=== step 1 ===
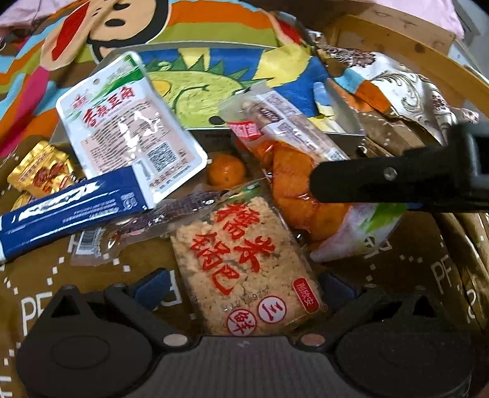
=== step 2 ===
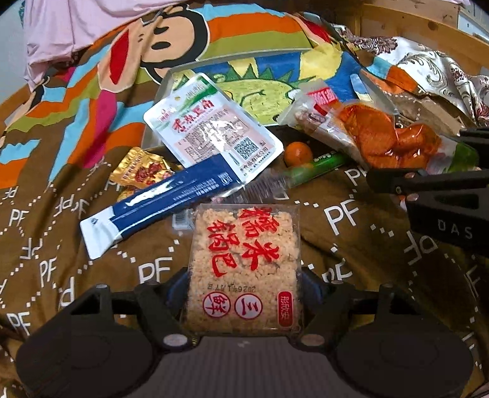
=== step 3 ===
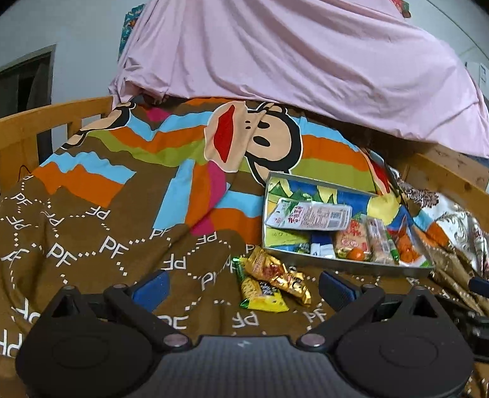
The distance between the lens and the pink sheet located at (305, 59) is 69.1 centimetres.
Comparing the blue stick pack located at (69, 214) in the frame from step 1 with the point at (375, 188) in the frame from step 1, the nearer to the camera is the point at (375, 188) in the frame from step 1.
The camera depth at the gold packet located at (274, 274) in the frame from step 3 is 30.2 centimetres.
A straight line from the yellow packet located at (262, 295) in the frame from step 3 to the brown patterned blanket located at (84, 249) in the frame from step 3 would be 21.9 centimetres long.
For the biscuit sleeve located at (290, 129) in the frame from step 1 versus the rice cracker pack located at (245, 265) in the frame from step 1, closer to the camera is the rice cracker pack.
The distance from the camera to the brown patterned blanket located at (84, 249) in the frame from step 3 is 22.1 centimetres.
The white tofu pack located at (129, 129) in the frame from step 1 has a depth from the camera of 18.4 centimetres.
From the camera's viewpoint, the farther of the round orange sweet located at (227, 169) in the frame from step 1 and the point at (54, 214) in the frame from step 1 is the round orange sweet located at (227, 169) in the frame from step 1.
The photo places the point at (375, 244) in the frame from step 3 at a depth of 37.9 centimetres.
